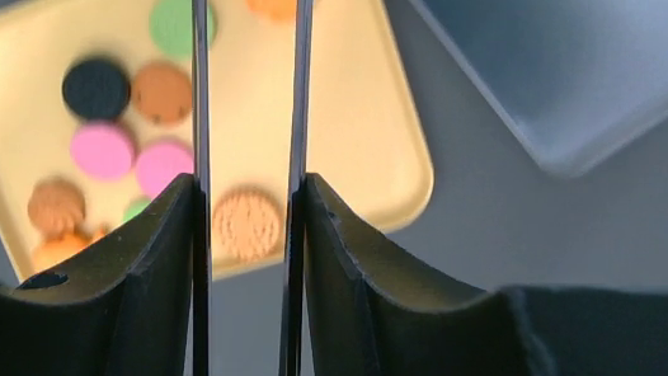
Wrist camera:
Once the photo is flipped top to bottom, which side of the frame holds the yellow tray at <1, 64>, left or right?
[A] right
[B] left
B
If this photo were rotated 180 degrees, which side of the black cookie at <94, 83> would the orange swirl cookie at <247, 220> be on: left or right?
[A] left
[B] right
A
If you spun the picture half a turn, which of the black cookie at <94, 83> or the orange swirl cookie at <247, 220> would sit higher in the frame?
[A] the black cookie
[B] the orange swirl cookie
B
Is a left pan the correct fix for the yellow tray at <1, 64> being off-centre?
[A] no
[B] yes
B
